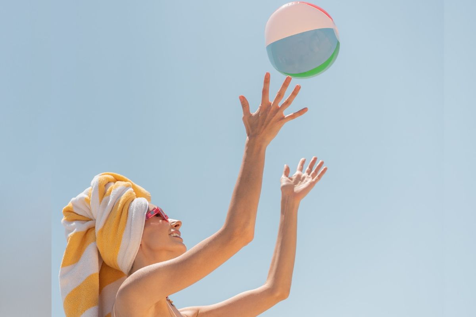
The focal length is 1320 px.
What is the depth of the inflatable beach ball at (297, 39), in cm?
405.4
